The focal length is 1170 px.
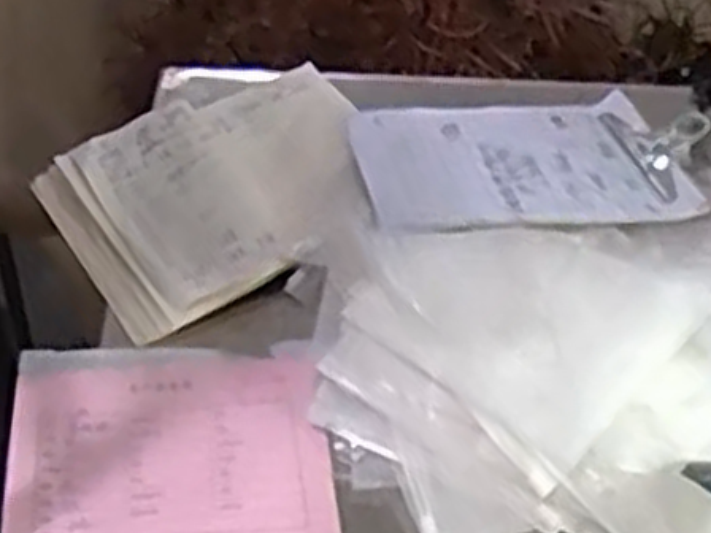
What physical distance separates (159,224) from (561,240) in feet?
0.834

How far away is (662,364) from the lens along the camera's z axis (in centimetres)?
64.5

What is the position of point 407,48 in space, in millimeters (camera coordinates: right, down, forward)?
(57, -243, 1295)

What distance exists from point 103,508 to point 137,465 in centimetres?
3.1

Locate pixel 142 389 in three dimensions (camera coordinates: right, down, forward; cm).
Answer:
(-12.4, 7.1, 67.5)

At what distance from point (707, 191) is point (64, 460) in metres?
0.437

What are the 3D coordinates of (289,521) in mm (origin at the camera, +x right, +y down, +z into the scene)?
(-35, 133, 623)

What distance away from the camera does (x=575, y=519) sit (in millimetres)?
620

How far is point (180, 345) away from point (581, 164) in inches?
11.76

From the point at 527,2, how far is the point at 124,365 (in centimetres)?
80.4

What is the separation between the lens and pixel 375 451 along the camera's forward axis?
2.129 ft

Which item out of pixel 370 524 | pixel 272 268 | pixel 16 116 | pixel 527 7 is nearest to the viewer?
pixel 370 524

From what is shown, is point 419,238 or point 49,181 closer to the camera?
point 419,238

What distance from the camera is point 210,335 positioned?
2.335 feet

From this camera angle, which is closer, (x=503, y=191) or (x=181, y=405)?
(x=181, y=405)

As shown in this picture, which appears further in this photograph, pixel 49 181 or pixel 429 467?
pixel 49 181

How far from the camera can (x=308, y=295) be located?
0.726 meters

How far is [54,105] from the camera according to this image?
1.329 m

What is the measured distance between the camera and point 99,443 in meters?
0.650

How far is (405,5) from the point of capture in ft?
4.170

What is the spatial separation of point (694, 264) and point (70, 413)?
0.375 m

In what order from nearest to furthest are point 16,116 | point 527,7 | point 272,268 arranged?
point 272,268 < point 16,116 < point 527,7

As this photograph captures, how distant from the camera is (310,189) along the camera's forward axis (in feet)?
2.515
